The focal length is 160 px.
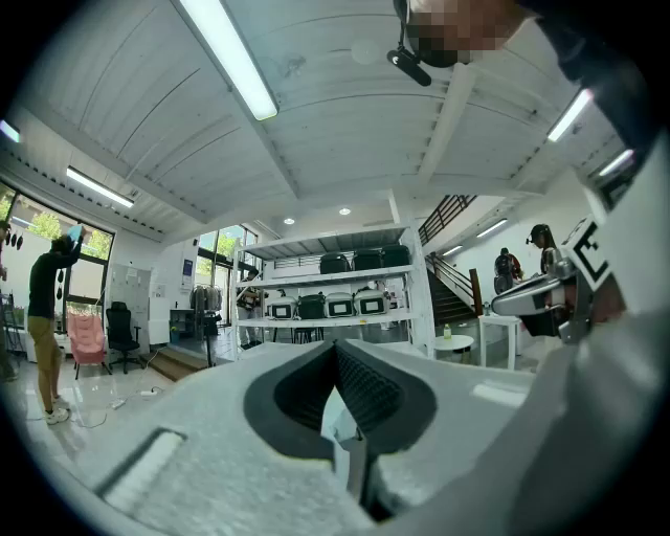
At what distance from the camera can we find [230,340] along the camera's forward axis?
11.927 ft

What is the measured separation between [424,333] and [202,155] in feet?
10.90

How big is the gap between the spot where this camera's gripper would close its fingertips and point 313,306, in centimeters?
155.4

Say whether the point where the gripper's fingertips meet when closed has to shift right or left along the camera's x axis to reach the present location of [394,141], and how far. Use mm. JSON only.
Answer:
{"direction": "right", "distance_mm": 721}

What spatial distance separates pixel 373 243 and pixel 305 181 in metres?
1.34

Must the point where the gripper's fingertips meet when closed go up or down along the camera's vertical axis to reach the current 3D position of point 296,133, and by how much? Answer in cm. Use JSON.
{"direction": "up", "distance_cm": 146.0}

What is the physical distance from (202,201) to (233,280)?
175.4 centimetres

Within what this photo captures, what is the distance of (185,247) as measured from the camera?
355.3cm

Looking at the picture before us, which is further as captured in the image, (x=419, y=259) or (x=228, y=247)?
(x=228, y=247)

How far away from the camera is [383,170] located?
2.02m

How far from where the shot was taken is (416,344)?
1.59m

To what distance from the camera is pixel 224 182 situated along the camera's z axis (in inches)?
73.65

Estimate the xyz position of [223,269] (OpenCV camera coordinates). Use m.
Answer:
(-4.278, 0.194, 5.450)

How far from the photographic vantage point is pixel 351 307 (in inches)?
62.23

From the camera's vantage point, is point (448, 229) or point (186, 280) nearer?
point (186, 280)

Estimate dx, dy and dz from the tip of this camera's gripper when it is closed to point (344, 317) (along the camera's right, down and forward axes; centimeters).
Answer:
(10.7, 47.3, 140.5)

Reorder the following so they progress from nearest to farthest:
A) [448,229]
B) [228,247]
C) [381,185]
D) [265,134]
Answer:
[265,134] → [381,185] → [448,229] → [228,247]

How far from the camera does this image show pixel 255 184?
6.742 ft

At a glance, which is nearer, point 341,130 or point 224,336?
point 341,130

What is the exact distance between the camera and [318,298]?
163.0 cm

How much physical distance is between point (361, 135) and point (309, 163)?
0.74 m

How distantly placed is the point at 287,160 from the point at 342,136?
740 millimetres

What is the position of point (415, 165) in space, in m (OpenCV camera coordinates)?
(1.182, -1.430, 1.921)

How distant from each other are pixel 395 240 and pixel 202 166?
2.65 metres

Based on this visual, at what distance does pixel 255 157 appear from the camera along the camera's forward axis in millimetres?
1593

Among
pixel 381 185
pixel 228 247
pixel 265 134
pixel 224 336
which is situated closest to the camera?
pixel 265 134

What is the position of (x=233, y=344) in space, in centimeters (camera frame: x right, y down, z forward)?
(-109.0, 88.4, 146.1)
